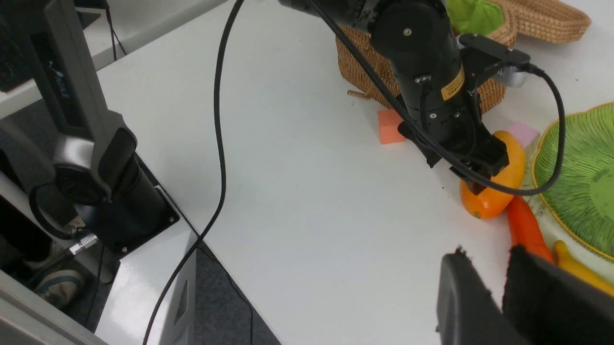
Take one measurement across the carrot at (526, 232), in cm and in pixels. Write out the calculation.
Physical size ≈ 3.2 cm
Opposite edges: (511, 239), (538, 228)
Apparent size = sqrt((538 - 511)^2 + (239 - 228)^2) = 29 px
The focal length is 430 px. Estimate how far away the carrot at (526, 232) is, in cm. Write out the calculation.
Depth = focal length * physical size / apparent size = 430 * 3.2 / 29 = 47.4 cm
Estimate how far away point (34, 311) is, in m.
0.213
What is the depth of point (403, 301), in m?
0.480
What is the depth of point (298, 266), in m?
0.533
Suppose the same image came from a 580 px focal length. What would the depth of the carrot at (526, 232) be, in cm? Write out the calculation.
Depth = focal length * physical size / apparent size = 580 * 3.2 / 29 = 64.0 cm
